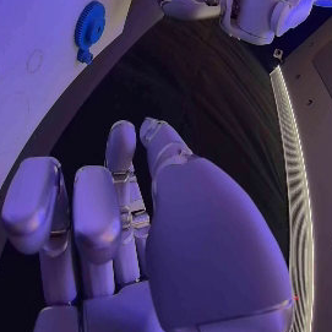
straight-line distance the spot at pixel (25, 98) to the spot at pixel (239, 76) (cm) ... 186.7
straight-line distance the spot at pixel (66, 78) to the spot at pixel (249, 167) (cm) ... 125.0
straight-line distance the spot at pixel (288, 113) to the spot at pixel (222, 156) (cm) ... 180.6
